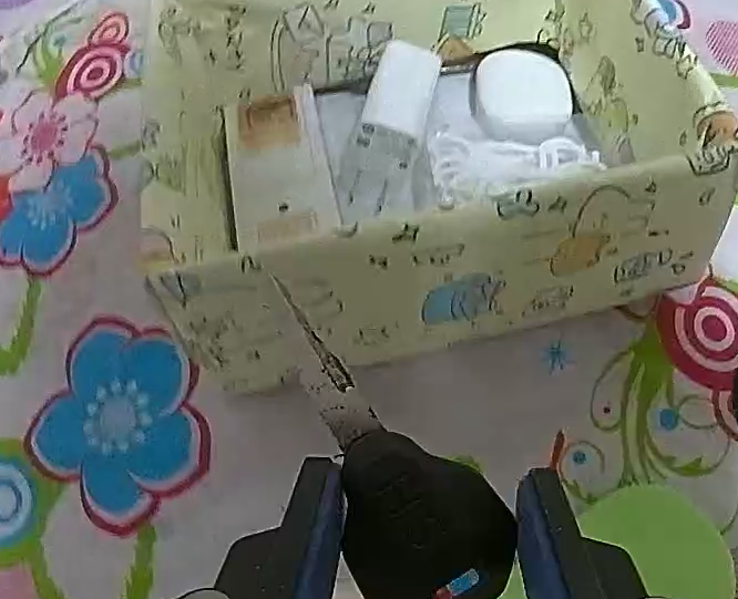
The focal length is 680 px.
How distant is the key at (423, 541) from the storage box at (451, 243)? Report lengths in centimetres. Round it. Write numbers in words.

ten centimetres

Depth of the storage box at (451, 243) from the viewer? Report lengths in centimetres. Round it. Write numbers in words.

twenty centimetres

Am I right that point (358, 259) is closer to the camera than the key at (423, 541), or not? Write 1 for yes and 0 for no.

0

Which has more distance from the camera: point (270, 313) or point (277, 199)?

point (277, 199)

